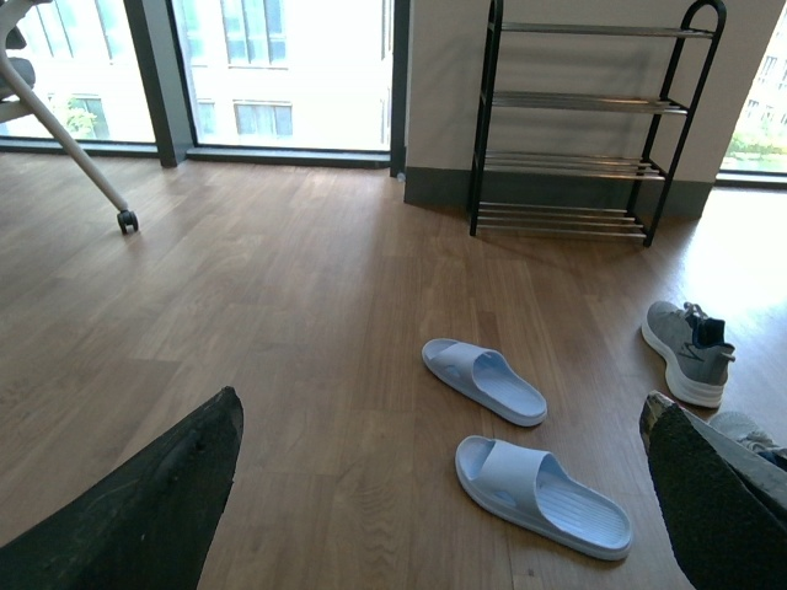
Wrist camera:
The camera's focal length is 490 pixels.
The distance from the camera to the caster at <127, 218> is 1.344 metres.
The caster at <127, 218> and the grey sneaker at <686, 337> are 1.362 metres apart.
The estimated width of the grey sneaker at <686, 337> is 0.136 metres.
